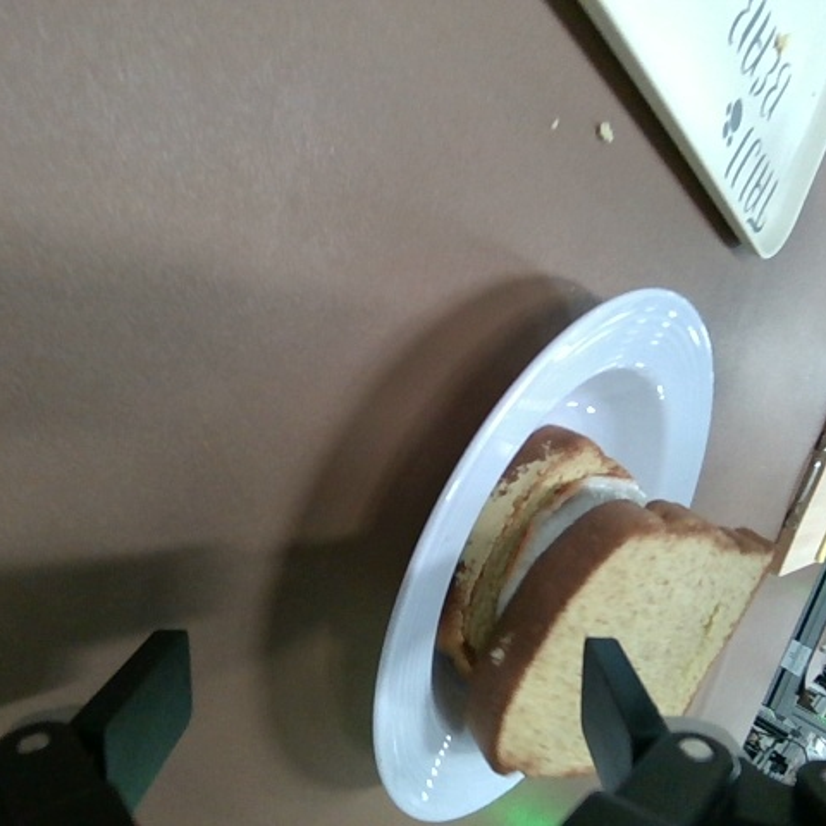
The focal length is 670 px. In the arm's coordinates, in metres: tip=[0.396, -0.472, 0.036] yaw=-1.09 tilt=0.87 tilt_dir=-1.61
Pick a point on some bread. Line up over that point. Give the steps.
Bread: pixel (651, 577)
Going straight down, the gripper lands at: (279, 588)
Offset right in the image ≈ 0.103 m
Offset up in the image ≈ -0.023 m
Image right, in the arm's axes = (cos(yaw), sin(yaw)) = (cos(-1.09), sin(-1.09)) = (0.462, -0.887)
Image up, in the arm's axes = (-sin(yaw), cos(yaw)) = (0.887, 0.462)
Move = offset right * image right + offset up * image up = 0.103 * (0.462, -0.887) + (-0.023) * (0.887, 0.462) = (0.027, -0.102) m
Target = tip + move = (0.396, -0.472) + (0.027, -0.102) = (0.423, -0.574) m
Distance to move = sqrt(0.027^2 + (-0.102)^2) = 0.106 m
Lined up already (within 0.02 m)? 0.106 >= 0.02, so no
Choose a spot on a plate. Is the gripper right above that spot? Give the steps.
Plate: pixel (627, 377)
Going straight down, the gripper lands at: (279, 588)
Offset right in the image ≈ 0.149 m
Offset up in the image ≈ 0.024 m
Image right, in the arm's axes = (cos(yaw), sin(yaw)) = (cos(-1.09), sin(-1.09)) = (0.462, -0.887)
Image up, in the arm's axes = (-sin(yaw), cos(yaw)) = (0.887, 0.462)
Move = offset right * image right + offset up * image up = 0.149 * (0.462, -0.887) + 0.024 * (0.887, 0.462) = (0.090, -0.121) m
Target = tip + move = (0.396, -0.472) + (0.090, -0.121) = (0.486, -0.593) m
Distance to move = sqrt(0.090^2 + (-0.121)^2) = 0.151 m
Lined up (within 0.02 m)? 0.151 >= 0.02, so no
